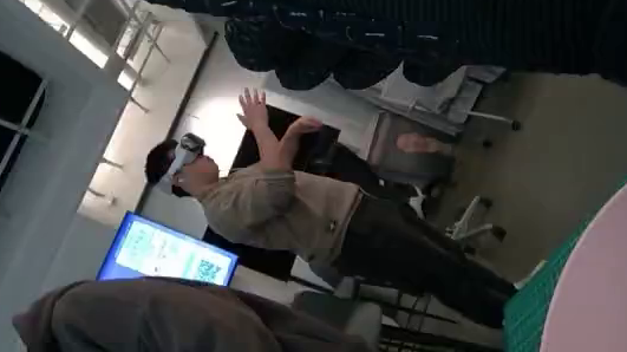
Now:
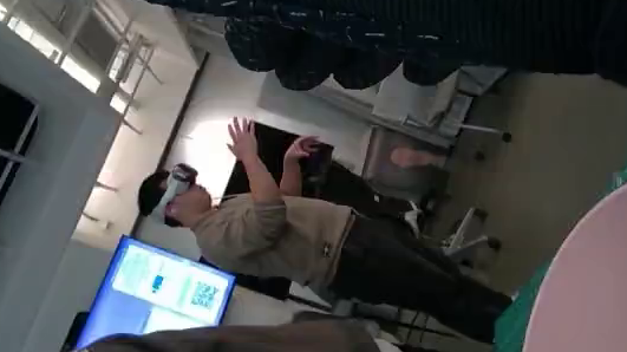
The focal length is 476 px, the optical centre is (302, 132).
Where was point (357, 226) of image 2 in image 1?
[363, 204]
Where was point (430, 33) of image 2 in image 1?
on the gripper
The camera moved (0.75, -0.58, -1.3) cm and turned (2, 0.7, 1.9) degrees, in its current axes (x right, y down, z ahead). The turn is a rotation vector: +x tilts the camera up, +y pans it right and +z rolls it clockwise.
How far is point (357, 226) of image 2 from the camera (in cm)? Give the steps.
In image 1: (363, 204)
Lens distortion: small
Without the rotation = (363, 204) rotated by (-2, -0.7, -1.9) degrees = (360, 219)
Parallax in y = 219 - 226 = -7 px, too small to triangulate
Depth ~ 149.4 cm
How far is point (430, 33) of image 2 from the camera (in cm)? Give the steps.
In image 1: it moves with the camera, so can't triangulate
Depth ~ 7.2 cm
